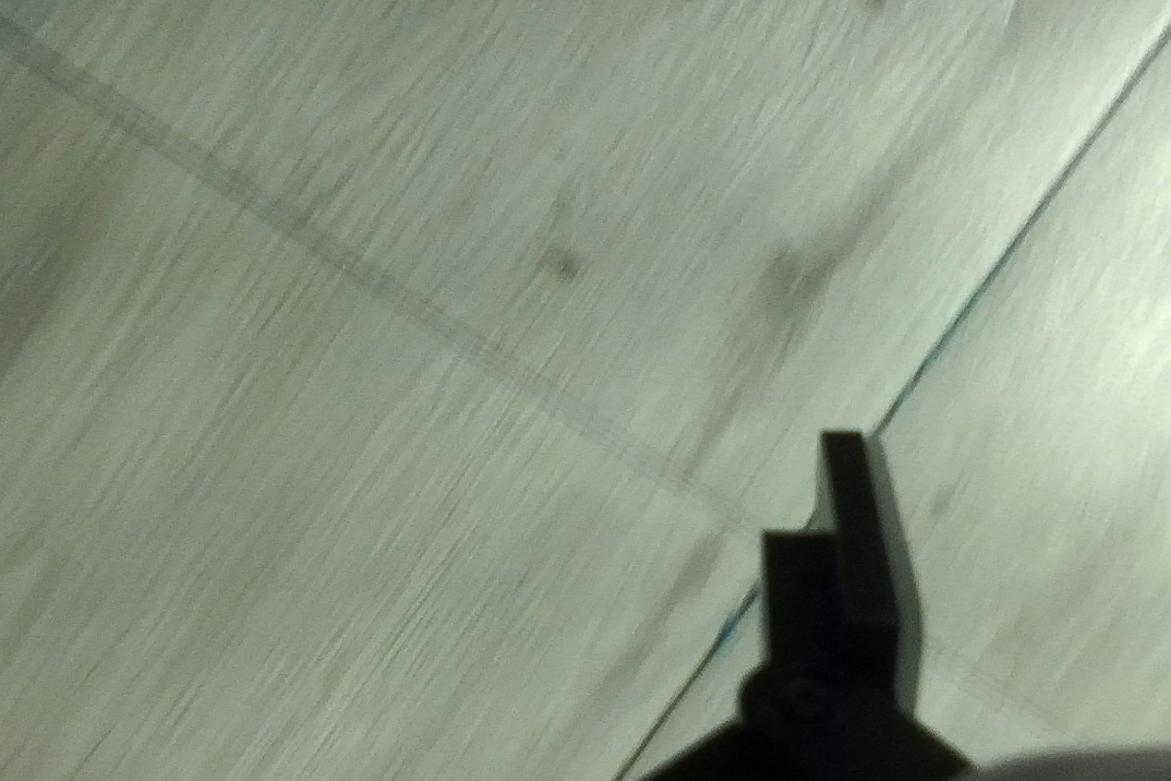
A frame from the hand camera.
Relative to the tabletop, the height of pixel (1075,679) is 0.0 inches.
